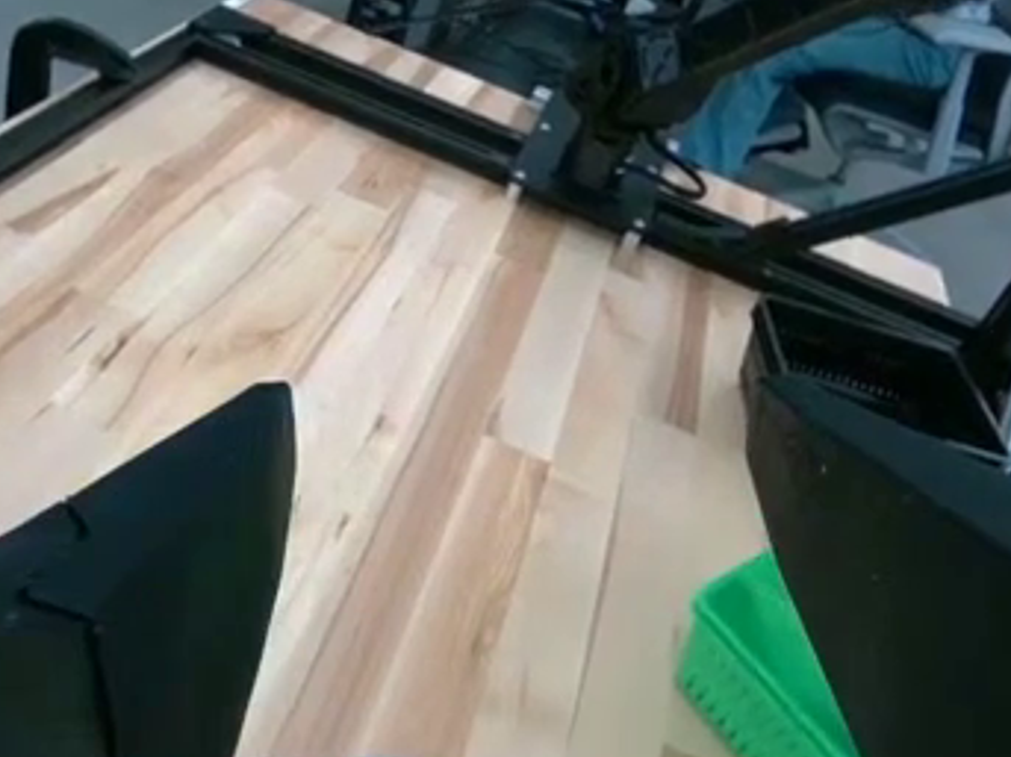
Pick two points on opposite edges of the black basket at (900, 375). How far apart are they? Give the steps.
True size ≈ 17.0 cm
Opposite edges: (749, 352), (980, 397)
Apparent size = √((980 - 749)² + (397 - 352)²) = 235 px
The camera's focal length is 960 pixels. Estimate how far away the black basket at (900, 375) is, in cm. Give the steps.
Depth = focal length · true size / apparent size = 960 · 17.0 / 235 = 69.4 cm
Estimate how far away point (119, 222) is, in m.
0.642
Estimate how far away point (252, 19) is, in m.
0.920
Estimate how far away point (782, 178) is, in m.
2.735
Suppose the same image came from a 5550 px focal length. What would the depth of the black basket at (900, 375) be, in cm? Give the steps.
Depth = focal length · true size / apparent size = 5550 · 17.0 / 235 = 401.5 cm
